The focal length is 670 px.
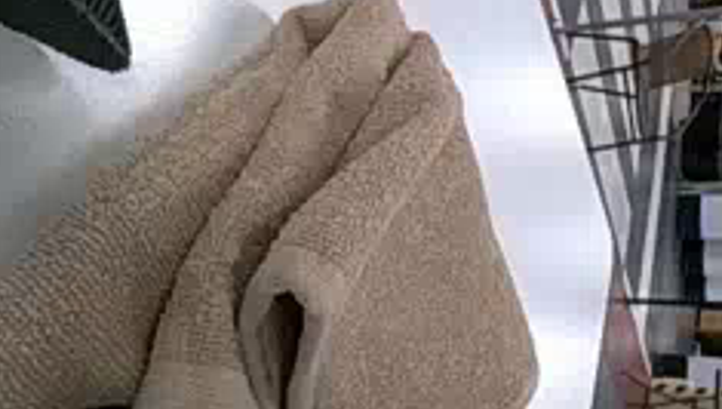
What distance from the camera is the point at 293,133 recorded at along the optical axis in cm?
21.5

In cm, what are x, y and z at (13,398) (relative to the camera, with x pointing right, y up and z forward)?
(-8.1, -4.5, 15.7)

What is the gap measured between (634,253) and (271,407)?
5670 millimetres

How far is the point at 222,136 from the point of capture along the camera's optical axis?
0.206m

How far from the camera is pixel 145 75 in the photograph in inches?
7.94

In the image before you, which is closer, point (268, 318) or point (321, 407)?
point (268, 318)

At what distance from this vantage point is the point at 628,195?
5179mm

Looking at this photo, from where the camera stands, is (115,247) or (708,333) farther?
(708,333)

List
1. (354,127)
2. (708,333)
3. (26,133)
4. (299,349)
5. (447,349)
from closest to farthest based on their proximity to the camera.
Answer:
(26,133) → (299,349) → (354,127) → (447,349) → (708,333)

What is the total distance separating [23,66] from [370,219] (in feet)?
0.328

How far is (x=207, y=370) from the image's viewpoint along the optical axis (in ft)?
0.584

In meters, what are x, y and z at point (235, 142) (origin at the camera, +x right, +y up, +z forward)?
(-0.039, 0.019, 0.210)

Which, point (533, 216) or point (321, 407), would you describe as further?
point (533, 216)

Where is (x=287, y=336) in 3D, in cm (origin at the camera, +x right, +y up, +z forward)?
(-2.2, -3.9, 19.7)

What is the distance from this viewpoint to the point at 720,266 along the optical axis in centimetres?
776.2

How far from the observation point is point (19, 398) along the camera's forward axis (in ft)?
0.518

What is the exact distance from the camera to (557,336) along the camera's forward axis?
0.583 metres

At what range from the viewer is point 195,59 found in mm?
219

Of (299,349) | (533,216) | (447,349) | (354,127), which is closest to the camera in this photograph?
(299,349)

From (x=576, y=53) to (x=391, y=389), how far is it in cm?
372.1

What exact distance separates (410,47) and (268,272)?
118 mm

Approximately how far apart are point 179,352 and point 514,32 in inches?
14.89

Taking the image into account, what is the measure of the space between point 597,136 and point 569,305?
3815mm
